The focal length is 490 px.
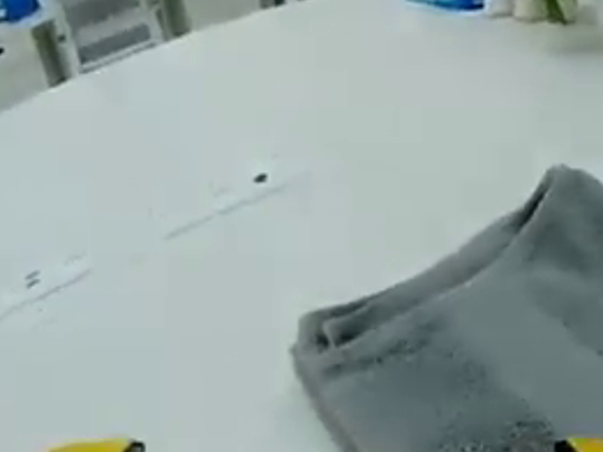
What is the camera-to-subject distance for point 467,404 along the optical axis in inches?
7.29

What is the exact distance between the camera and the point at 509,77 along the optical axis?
48.4cm

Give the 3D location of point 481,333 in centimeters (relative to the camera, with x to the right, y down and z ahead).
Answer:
(8.2, 5.0, 21.1)

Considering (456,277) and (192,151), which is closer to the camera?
(456,277)

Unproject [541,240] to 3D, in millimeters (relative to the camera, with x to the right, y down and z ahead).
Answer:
(124, 8, 233)

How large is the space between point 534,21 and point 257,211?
0.548 metres

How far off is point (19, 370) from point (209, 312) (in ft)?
0.457

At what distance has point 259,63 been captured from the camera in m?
0.646

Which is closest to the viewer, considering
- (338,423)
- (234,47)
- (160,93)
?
(338,423)

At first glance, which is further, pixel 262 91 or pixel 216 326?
pixel 262 91

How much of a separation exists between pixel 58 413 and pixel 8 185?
0.371 metres

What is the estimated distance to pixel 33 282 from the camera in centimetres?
34.6

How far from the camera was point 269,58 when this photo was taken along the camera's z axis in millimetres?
654

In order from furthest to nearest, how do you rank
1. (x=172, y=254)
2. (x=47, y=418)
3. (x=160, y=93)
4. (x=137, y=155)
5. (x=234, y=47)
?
1. (x=234, y=47)
2. (x=160, y=93)
3. (x=137, y=155)
4. (x=172, y=254)
5. (x=47, y=418)

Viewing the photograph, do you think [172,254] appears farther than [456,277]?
Yes

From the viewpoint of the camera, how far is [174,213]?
383 millimetres

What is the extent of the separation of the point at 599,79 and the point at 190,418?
0.514 m

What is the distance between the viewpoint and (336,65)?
1.915 ft

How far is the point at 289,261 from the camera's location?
311mm

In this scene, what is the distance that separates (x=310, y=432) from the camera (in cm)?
21.3

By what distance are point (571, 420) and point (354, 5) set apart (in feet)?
2.732

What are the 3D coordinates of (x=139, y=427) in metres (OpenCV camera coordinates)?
(-0.086, 0.103, 0.230)

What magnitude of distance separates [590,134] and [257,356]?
1.083 ft
